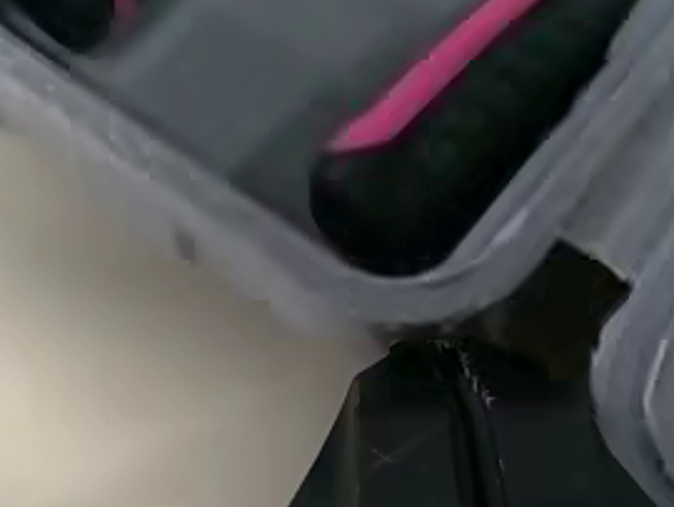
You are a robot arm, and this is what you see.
Tell me how far into the scene the point at (213,143) sits, measured from the camera. Round it.
Answer: 4 inches
Work out how far the point at (183,88) is from the camera's viewpoint. Round it.
Answer: 4 inches
Is the point at (51,8) at less than 1.7 inches from the camera? Return a boolean.
Answer: false
